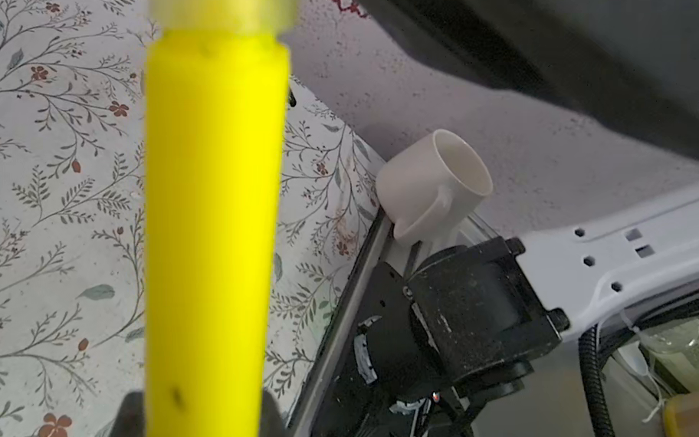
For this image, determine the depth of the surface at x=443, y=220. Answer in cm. 57.5 cm
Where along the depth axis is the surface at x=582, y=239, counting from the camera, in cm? 39.0 cm
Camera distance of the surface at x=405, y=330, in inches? 17.2 in
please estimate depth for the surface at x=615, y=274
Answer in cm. 38.3 cm
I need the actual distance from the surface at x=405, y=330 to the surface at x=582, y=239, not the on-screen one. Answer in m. 0.134 m
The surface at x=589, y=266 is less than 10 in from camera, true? No
